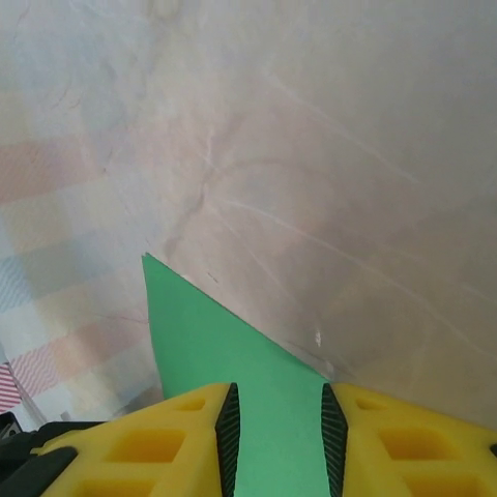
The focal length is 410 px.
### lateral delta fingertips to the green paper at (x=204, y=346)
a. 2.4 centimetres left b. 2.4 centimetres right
a

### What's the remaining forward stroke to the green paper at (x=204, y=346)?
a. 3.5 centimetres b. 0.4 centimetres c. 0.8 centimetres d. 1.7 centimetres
a

